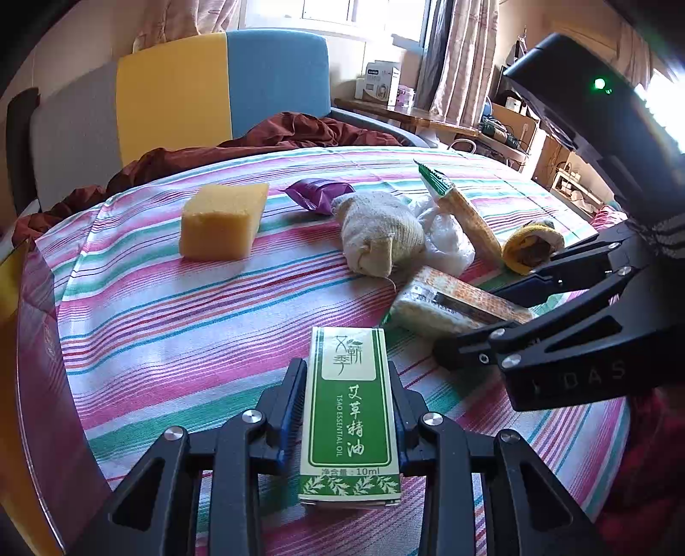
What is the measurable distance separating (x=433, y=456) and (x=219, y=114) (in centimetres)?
94.4

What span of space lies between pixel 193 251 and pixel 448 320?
6.80 inches

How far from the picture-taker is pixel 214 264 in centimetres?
17.2

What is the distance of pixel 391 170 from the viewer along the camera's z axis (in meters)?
0.348

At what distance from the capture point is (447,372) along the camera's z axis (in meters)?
0.133

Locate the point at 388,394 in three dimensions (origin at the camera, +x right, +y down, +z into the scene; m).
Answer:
(0.017, 0.035, 0.089)

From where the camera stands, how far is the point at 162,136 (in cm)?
56.1

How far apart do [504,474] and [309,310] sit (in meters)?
0.129

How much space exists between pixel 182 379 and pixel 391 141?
684 millimetres

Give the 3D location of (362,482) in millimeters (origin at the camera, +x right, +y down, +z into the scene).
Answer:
(6, 56, 65)

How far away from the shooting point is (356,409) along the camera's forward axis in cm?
8.5

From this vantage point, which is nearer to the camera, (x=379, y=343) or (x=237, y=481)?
(x=237, y=481)

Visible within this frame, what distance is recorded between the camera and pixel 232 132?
0.688m

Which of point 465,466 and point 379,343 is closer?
point 465,466

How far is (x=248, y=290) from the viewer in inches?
6.25

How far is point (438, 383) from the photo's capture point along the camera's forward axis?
12.8 cm

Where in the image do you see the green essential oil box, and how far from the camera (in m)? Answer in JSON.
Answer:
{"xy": [352, 411], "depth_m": 0.084}

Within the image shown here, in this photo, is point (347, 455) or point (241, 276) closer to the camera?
point (347, 455)
